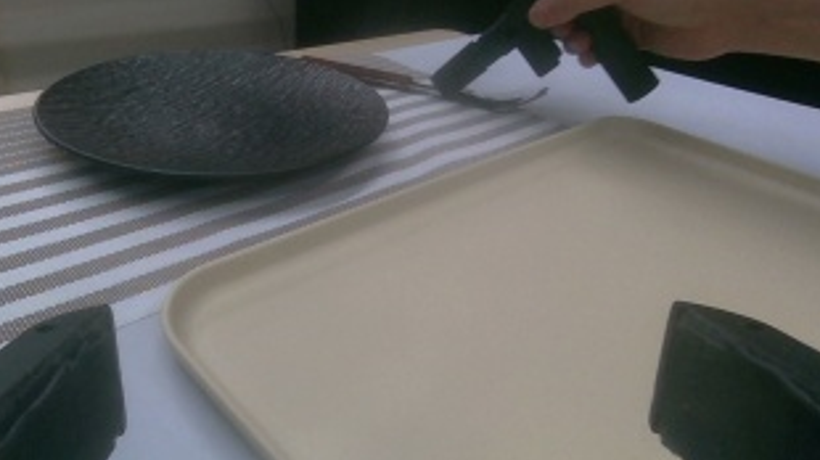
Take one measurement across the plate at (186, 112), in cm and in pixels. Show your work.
True size: about 20.5 cm
Opposite edges: (35, 113), (387, 113)
Size in the image = 387 - 35 = 352 px
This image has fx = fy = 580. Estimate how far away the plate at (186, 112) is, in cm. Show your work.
Depth = focal length * true size / size in the image = 580 * 20.5 / 352 = 33.8 cm
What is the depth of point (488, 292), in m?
0.249
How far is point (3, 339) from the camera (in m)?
0.209
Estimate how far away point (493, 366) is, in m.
0.213
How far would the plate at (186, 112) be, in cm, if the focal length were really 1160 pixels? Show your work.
Depth = focal length * true size / size in the image = 1160 * 20.5 / 352 = 67.6 cm
